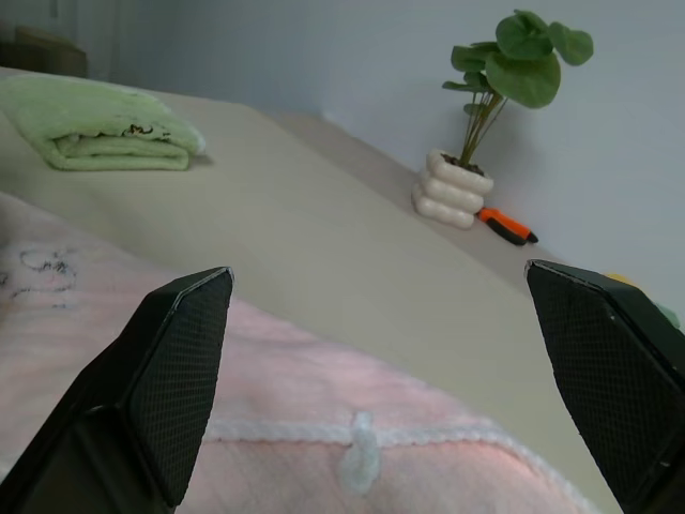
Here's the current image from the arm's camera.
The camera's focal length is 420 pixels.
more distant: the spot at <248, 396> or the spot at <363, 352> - the spot at <363, 352>
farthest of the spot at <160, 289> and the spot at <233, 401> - the spot at <233, 401>
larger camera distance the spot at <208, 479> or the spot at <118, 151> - the spot at <118, 151>
